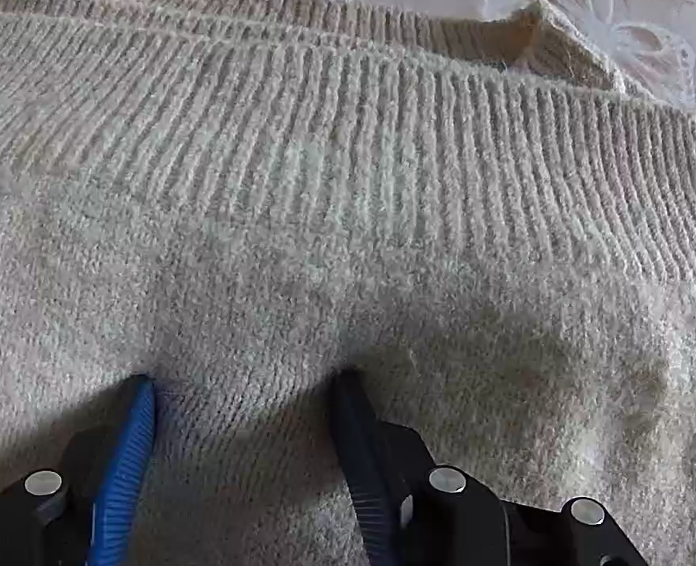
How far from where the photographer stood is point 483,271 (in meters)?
0.122

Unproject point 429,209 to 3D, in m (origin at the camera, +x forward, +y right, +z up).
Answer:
(0.126, 0.022, 0.019)

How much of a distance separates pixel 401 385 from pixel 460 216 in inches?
1.81

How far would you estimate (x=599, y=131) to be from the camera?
5.60 inches

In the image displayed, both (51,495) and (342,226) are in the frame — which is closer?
(51,495)

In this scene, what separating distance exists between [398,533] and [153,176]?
10.2cm

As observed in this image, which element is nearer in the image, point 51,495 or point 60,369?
point 51,495

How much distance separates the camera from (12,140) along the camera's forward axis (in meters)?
0.115

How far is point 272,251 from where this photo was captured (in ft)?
0.384

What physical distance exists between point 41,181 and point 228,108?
5.7cm

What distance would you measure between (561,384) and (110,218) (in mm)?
121

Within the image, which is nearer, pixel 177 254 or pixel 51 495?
pixel 51 495

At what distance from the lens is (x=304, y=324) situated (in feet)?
0.378

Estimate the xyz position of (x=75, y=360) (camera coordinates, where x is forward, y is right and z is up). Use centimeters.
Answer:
(10.5, -6.5, -1.9)

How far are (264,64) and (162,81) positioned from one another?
0.104 feet

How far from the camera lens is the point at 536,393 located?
0.113 m

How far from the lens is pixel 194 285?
11.3 centimetres

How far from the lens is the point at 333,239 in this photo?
12.1 cm

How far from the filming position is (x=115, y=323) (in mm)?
108

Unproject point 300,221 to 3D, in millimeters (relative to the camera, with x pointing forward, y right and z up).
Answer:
(121, -12, 15)

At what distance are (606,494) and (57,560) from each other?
0.125m
